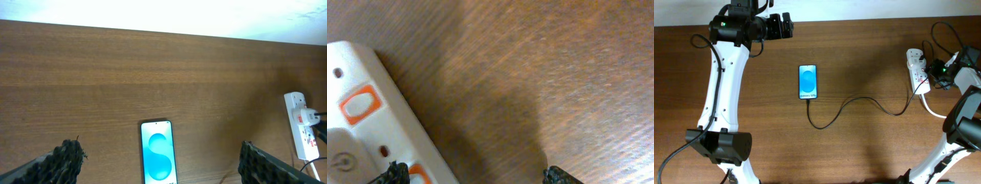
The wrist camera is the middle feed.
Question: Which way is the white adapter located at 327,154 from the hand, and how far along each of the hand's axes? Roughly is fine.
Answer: Left 3 inches, up 1 inch, back 0 inches.

